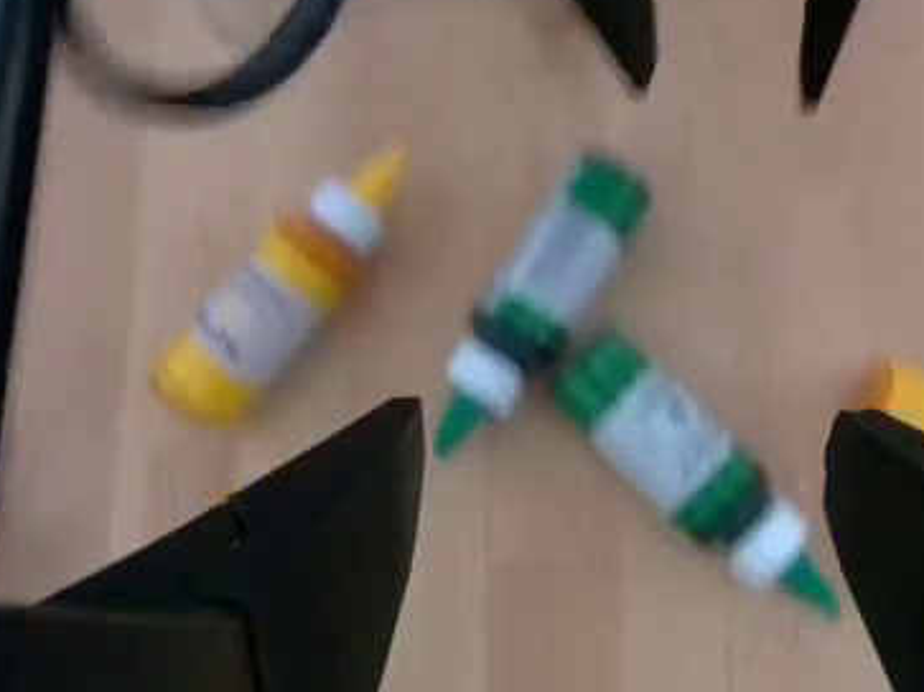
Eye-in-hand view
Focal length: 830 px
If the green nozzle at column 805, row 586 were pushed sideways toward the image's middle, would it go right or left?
left

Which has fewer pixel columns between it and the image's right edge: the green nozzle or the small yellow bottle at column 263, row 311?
the green nozzle

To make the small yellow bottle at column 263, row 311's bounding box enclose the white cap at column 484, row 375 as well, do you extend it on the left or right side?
right

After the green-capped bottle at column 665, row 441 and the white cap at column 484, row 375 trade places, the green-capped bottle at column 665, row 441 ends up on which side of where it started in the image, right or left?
left

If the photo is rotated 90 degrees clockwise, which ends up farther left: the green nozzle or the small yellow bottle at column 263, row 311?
the green nozzle

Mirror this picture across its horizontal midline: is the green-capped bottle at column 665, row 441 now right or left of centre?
right

